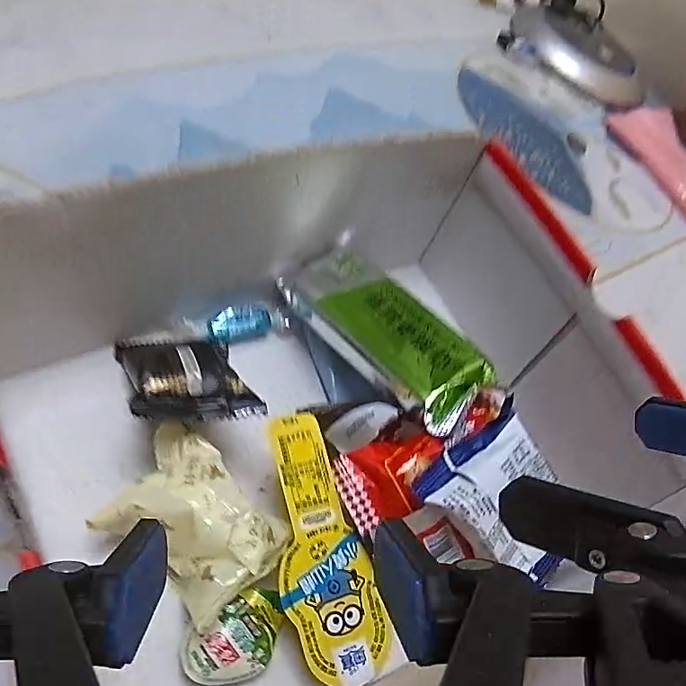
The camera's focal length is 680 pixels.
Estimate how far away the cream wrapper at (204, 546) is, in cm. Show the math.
Physical span ≈ 6.0 cm
Edge pixels: (143, 477), (244, 590)
Apparent span = sqrt((244 - 143)^2 + (590 - 477)^2) = 152 px
Distance = focal length * physical span / apparent span = 680 * 6.0 / 152 = 26.8 cm
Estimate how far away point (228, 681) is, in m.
0.256
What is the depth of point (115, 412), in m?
0.316
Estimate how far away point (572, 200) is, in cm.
50.5
